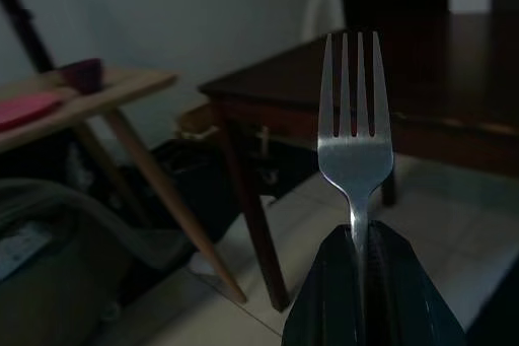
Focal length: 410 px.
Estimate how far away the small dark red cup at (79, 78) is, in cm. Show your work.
Physical size ≈ 7.3 cm
Edge pixels: (66, 82), (102, 73)
Size in pixels = √((102 - 66)² + (82 - 73)²) = 37 px
Depth = focal length × physical size / size in pixels = 410 × 7.3 / 37 = 80.9 cm
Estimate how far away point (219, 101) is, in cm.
82.2
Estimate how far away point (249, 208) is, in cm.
91.4
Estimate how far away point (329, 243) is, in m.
0.091
